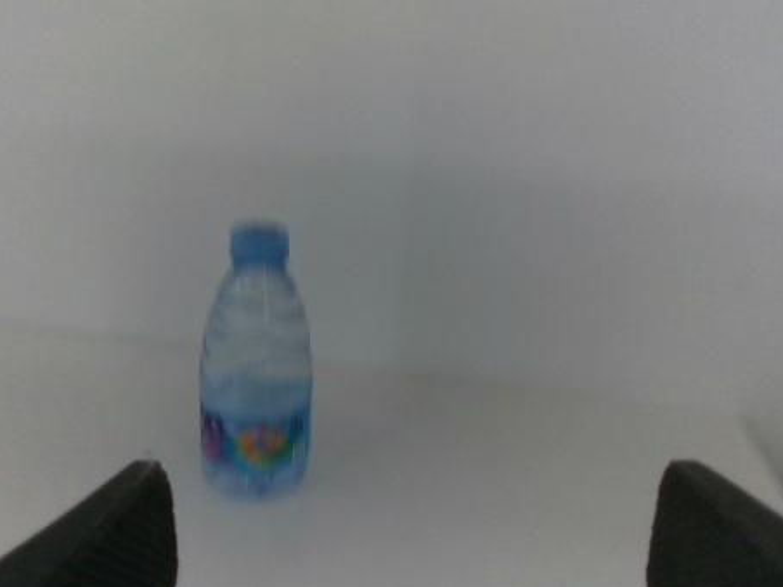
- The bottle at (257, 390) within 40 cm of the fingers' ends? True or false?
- true
